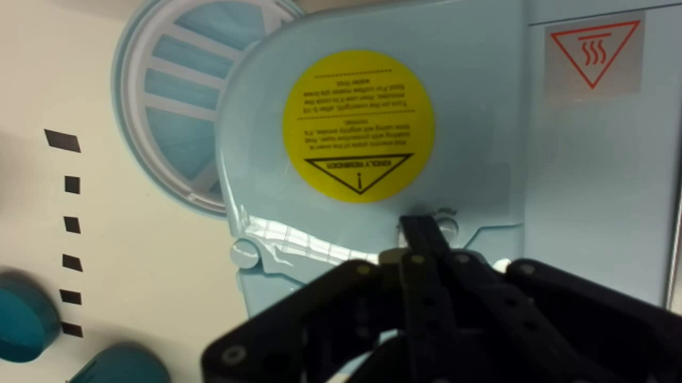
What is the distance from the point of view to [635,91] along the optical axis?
152 mm

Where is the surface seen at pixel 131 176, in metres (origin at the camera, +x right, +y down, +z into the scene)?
(-0.228, -0.017, 0.422)

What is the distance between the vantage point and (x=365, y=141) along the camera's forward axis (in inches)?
6.49

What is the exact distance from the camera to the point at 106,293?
18.81 inches

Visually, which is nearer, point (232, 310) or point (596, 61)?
point (596, 61)

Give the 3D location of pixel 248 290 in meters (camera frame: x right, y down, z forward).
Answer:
(-0.048, 0.050, 0.199)

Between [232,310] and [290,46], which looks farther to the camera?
[232,310]

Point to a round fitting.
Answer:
(449, 229)

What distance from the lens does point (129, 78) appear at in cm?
19.3

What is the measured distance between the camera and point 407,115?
0.16 metres

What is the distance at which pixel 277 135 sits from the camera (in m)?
0.17

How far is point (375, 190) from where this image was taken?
17.1cm

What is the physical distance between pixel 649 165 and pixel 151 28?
0.742 ft

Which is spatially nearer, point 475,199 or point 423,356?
point 423,356

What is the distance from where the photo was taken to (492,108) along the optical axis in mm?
156

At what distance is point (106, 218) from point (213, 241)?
12.6 cm

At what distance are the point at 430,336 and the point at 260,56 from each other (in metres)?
0.13

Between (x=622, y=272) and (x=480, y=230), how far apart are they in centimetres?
6.7
